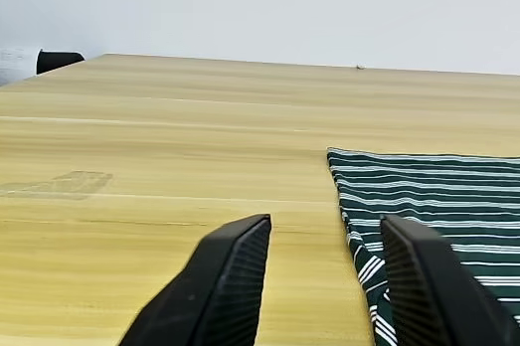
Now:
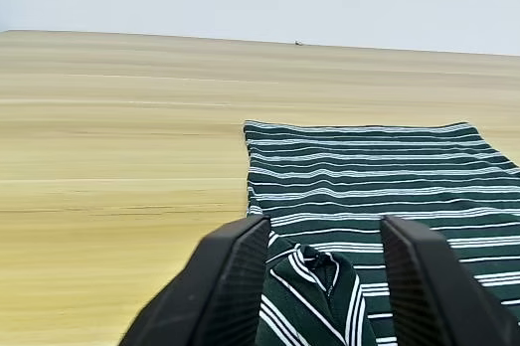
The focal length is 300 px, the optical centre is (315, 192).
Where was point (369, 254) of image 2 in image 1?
hidden
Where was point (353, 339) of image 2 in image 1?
out of view
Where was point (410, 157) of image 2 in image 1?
[490, 188]
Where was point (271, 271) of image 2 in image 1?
[384, 296]
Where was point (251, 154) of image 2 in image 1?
[337, 180]
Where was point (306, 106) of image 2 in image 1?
[379, 133]
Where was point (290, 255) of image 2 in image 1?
hidden
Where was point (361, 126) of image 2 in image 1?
[436, 155]
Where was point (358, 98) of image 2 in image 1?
[428, 125]
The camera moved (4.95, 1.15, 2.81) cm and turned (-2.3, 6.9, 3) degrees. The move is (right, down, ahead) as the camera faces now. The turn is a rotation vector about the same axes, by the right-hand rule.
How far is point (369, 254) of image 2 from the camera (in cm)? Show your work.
Same point in image 1: hidden, so can't triangulate
Estimated depth: about 21.5 cm
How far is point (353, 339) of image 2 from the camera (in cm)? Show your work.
Same point in image 1: out of view, so can't triangulate
Estimated depth: about 15.6 cm
